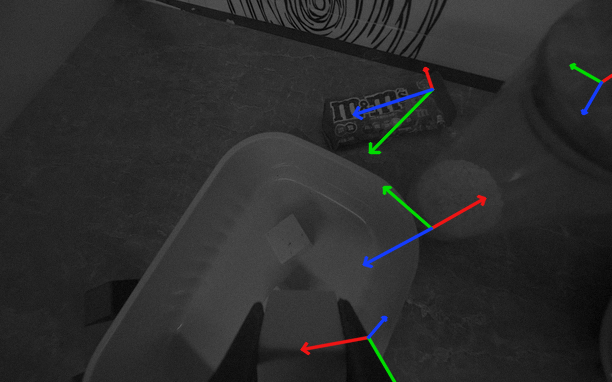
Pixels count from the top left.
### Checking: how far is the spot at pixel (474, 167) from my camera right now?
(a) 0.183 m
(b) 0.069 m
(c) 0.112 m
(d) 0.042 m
(c) 0.112 m

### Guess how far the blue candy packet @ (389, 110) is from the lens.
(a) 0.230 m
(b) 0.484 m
(a) 0.230 m

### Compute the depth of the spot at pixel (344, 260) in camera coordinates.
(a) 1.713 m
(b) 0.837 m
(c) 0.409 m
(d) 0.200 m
(d) 0.200 m

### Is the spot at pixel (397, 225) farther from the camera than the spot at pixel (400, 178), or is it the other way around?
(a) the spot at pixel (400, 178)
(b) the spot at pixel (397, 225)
(a) the spot at pixel (400, 178)

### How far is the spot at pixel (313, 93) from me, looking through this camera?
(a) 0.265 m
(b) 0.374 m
(a) 0.265 m

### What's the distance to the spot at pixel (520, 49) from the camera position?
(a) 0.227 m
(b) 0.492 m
(a) 0.227 m

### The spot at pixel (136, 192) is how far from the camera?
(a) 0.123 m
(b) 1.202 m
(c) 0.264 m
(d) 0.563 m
(c) 0.264 m

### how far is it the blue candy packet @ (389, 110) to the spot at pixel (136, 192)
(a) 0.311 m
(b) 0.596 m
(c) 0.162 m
(a) 0.311 m

